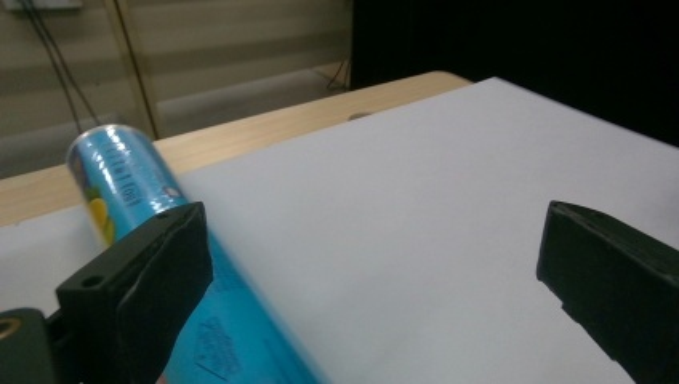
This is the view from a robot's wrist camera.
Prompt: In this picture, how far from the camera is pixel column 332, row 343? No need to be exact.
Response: About 195mm

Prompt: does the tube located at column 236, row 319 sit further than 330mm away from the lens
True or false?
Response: False

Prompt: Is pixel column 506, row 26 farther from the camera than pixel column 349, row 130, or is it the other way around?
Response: Pixel column 506, row 26

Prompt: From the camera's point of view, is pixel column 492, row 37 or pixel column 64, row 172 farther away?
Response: Pixel column 492, row 37

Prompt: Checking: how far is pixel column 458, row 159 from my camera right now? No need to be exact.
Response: About 355mm

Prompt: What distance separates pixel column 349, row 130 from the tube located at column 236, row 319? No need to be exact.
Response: About 264mm

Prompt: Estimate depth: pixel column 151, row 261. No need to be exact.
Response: About 67mm

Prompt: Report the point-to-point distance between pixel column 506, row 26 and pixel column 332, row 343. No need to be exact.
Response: About 919mm

